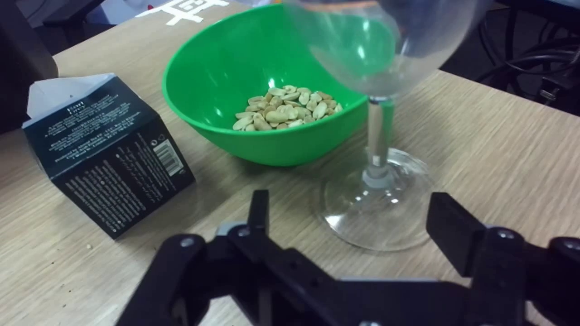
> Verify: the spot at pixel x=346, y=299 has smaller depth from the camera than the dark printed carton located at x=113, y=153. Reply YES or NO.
YES.
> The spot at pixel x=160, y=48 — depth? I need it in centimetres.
40.4
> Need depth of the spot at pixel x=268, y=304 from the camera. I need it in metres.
0.098
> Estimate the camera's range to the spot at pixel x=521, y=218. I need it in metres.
0.187
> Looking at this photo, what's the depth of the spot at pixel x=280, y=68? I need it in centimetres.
28.8
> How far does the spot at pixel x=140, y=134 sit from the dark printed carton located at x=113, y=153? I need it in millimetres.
19
